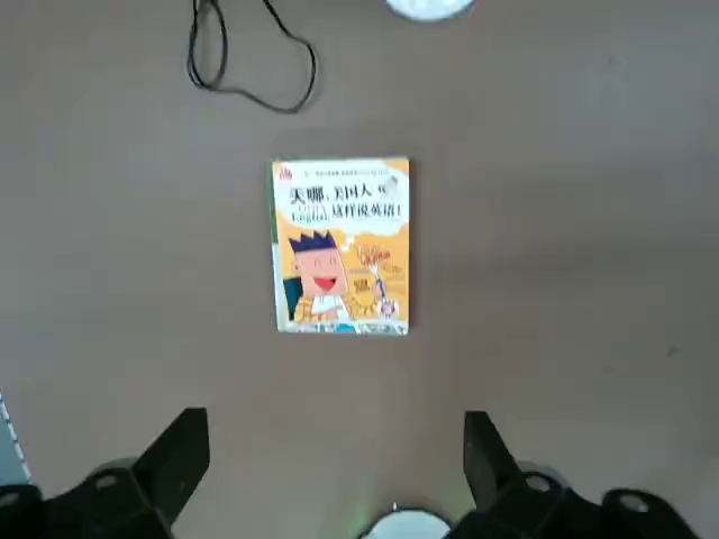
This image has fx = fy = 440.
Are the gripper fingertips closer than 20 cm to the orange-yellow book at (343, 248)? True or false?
false
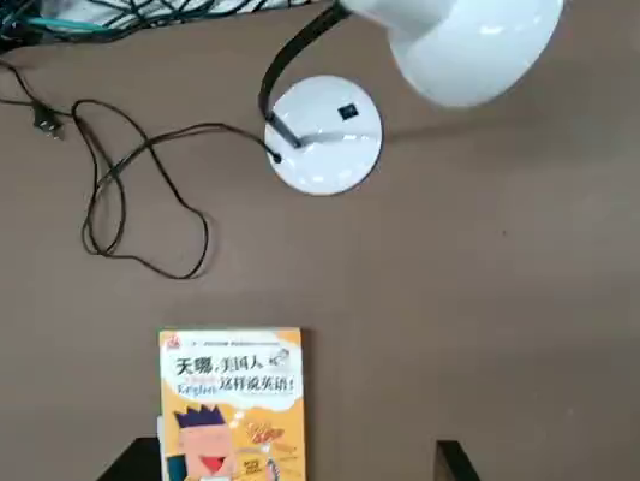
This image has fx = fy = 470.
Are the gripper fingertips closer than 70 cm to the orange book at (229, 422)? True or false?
true
